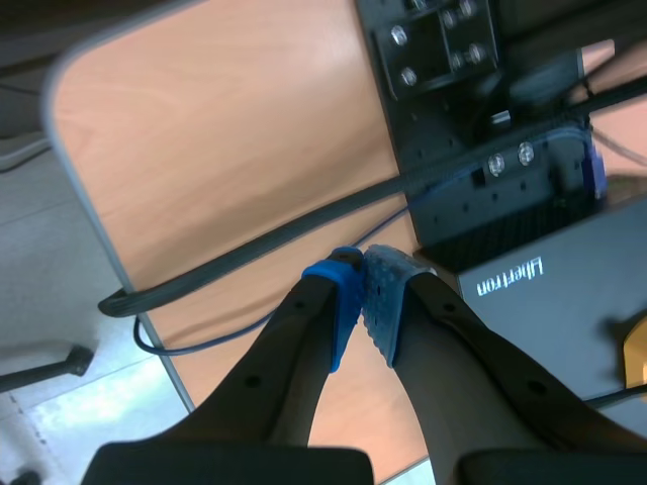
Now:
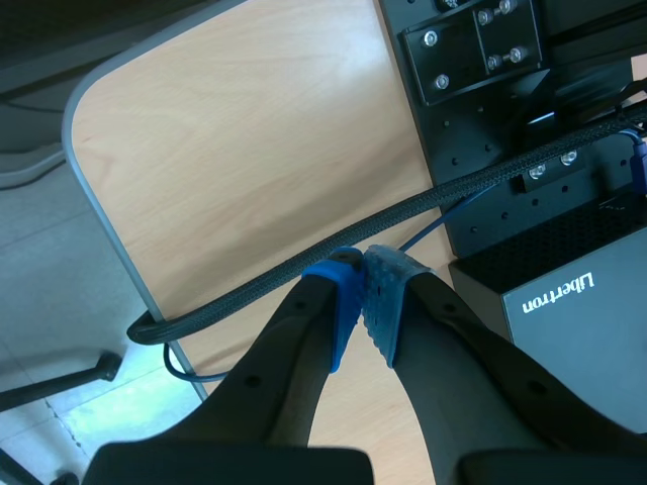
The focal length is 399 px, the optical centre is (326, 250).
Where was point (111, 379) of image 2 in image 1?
[81, 374]
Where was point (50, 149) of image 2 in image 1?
[32, 136]
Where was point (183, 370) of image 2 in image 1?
[152, 344]
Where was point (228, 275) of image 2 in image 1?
[201, 251]
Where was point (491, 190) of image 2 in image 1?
[454, 183]
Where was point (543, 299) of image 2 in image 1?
[496, 283]
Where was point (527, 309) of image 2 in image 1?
[481, 292]
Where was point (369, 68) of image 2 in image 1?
[342, 61]
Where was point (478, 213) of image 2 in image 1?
[442, 204]
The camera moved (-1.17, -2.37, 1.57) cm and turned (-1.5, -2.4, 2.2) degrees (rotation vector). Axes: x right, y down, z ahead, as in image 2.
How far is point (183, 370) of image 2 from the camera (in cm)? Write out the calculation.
Same point in image 1: (152, 344)
Lens distortion: small
With the camera's turn undone = (152, 344) rotated by (1.5, 2.4, -2.2) degrees = (176, 338)
Disparity in y = 338 − 370 = -32 px
Pixels from centre = 338 − 250 = 88 px
Depth = (focal length × move down − pixels from centre × move ahead) / disparity = (399 × (-2.37) − 88 × 1.57) / (-32) = (-945.63 − 138.16) / (-32) = -1083.79 / (-32) = 33.9 cm
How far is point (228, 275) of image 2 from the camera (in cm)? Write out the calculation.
Same point in image 1: (201, 251)
Lens distortion: small
With the camera's turn undone = (201, 251) rotated by (1.5, 2.4, -2.2) degrees = (219, 245)
Disparity in y = 245 − 275 = -30 px
Pixels from centre = 245 − 250 = -5 px
Depth = (focal length × move down − pixels from centre × move ahead) / disparity = (399 × (-2.37) − (-5) × 1.57) / (-30) = (-945.63 − (-7.85)) / (-30) = -937.78 / (-30) = 31.3 cm
